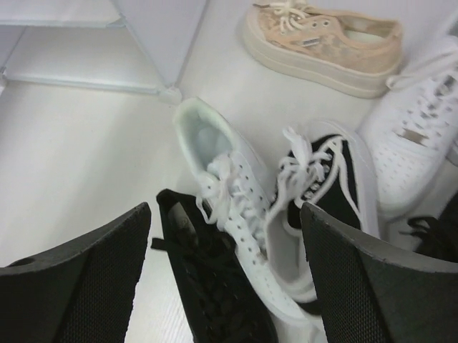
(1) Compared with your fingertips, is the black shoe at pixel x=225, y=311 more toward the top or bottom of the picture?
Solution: Bottom
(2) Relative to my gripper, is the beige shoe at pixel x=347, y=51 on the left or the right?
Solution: right
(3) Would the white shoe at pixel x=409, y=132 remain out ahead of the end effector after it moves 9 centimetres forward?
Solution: Yes
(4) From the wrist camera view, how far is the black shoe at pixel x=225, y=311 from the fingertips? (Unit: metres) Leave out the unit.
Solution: 0.194
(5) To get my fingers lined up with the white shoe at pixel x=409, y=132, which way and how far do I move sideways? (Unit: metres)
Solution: 0.199 to the right
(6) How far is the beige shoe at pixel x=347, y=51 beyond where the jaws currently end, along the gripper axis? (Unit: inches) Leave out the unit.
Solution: 10.4
